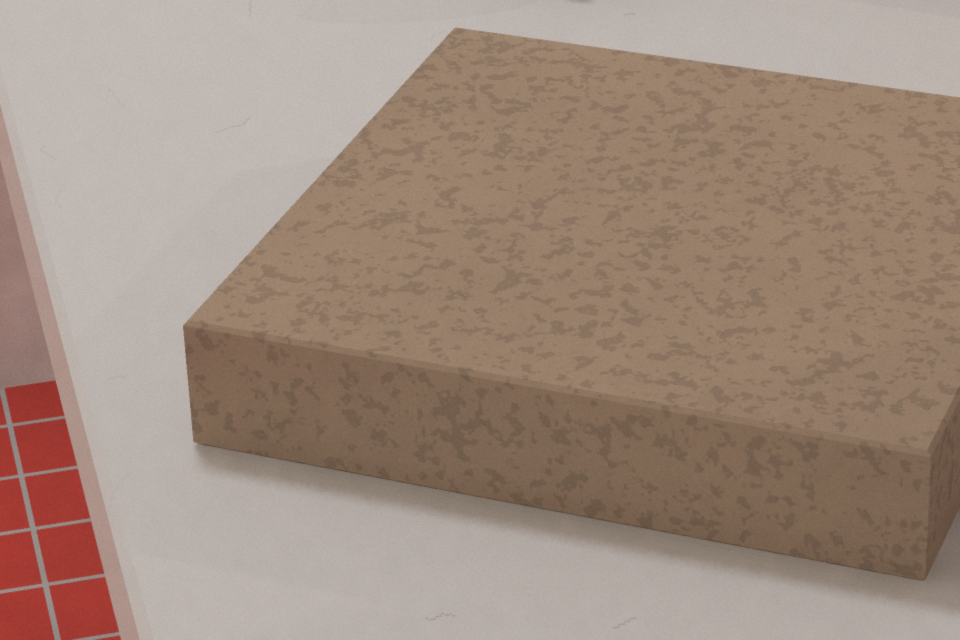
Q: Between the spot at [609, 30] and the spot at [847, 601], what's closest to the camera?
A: spot at [847, 601]
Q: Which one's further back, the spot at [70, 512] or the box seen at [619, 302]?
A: spot at [70, 512]
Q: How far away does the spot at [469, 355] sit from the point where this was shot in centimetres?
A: 56
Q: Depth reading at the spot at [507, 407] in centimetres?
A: 56
